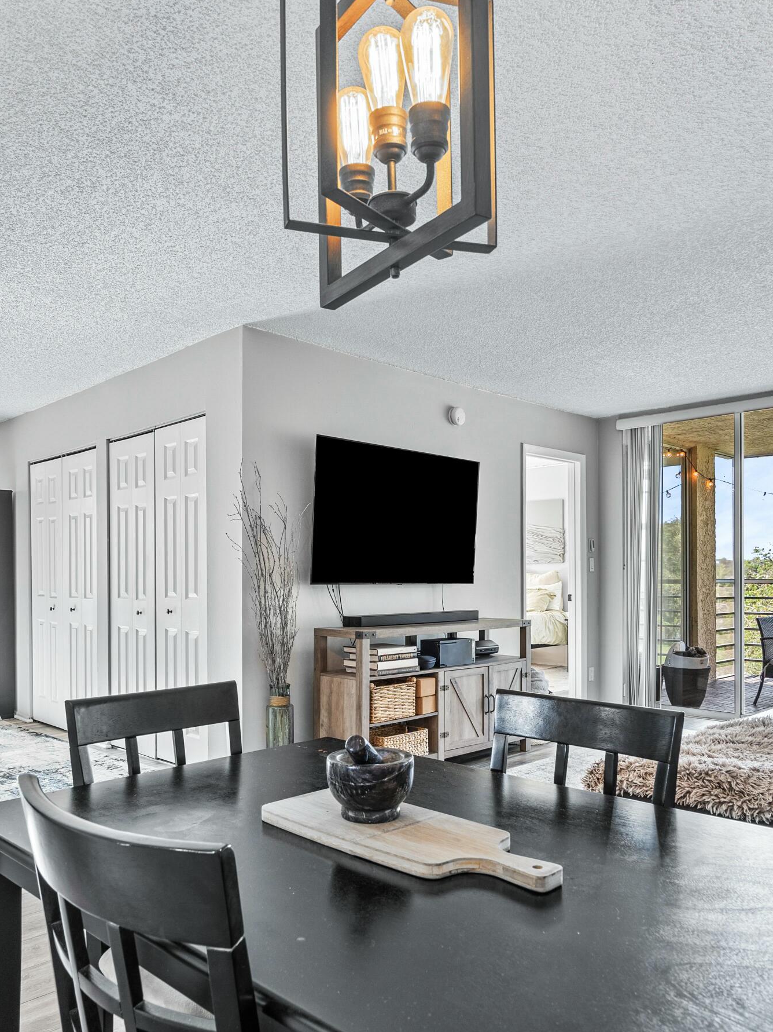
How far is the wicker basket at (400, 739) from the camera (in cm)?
488.7
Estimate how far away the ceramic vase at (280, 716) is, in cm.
439.5
